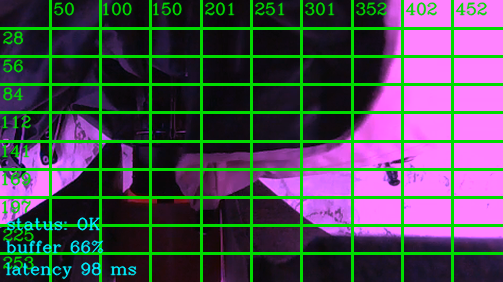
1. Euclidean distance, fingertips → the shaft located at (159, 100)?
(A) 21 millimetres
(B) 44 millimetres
(B)
